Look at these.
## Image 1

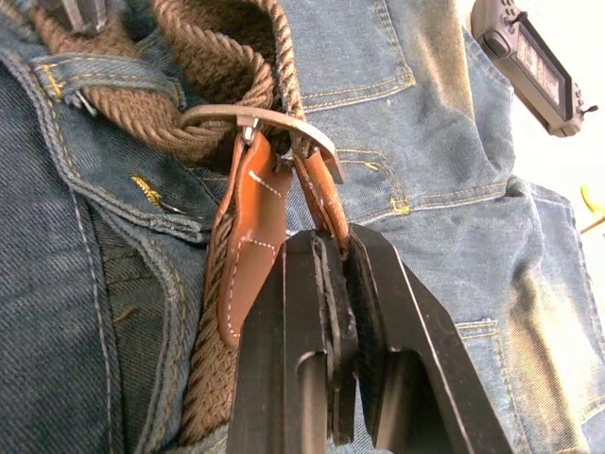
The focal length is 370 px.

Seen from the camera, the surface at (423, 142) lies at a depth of 25.0 centimeters.
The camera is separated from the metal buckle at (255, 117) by 9.6 centimeters.
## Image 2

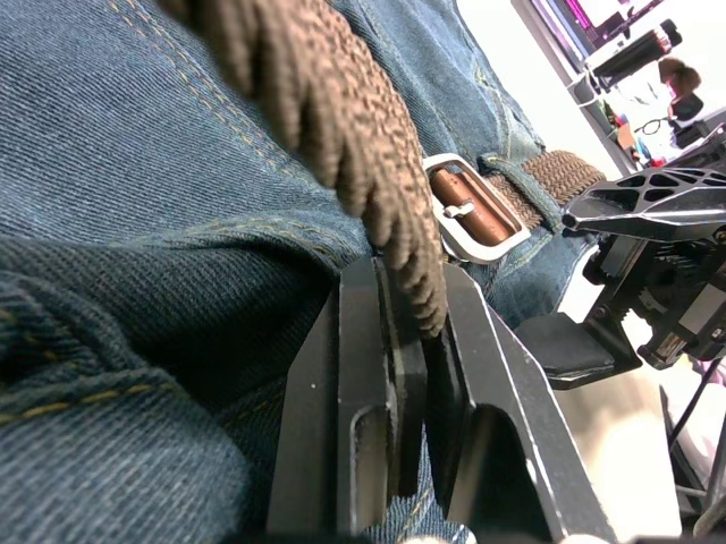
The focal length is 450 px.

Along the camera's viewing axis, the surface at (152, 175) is 9.0 centimeters out.
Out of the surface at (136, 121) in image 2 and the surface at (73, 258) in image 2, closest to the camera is the surface at (73, 258) in image 2.
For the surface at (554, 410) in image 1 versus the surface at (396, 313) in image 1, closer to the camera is the surface at (396, 313) in image 1.
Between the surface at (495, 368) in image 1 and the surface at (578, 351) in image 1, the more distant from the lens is the surface at (578, 351) in image 1.
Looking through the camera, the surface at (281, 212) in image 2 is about 10.6 centimeters away.
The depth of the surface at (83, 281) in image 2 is 6.3 centimeters.
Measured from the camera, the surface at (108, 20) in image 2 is 9.8 centimeters away.
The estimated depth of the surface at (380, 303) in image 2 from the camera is 7.2 centimeters.
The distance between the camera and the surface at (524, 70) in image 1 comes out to 41.0 centimeters.
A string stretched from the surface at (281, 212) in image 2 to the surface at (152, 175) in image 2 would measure 2.9 centimeters.
